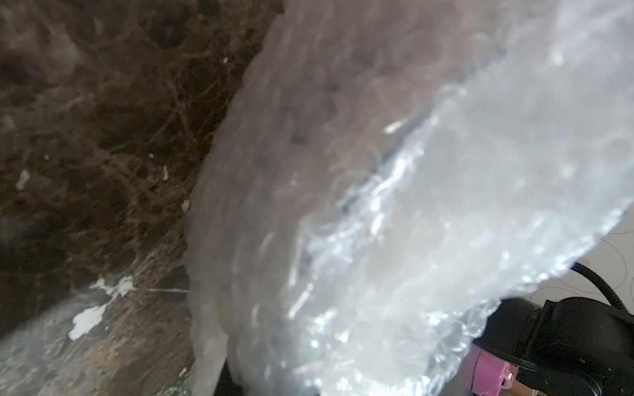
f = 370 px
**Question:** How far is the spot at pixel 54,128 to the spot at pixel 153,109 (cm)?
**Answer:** The straight-line distance between the spot at pixel 54,128 and the spot at pixel 153,109 is 2.5 centimetres.

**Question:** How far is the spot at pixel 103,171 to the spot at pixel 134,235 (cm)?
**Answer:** The straight-line distance between the spot at pixel 103,171 and the spot at pixel 134,235 is 2.2 centimetres.

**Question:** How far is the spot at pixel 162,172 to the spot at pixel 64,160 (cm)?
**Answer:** The straight-line distance between the spot at pixel 162,172 and the spot at pixel 64,160 is 2.7 centimetres.

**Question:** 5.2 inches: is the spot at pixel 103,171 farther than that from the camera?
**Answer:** no

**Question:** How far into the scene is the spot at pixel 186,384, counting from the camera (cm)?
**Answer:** Measured from the camera, the spot at pixel 186,384 is 14.2 centimetres away.

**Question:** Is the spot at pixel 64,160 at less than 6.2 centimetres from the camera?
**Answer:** no

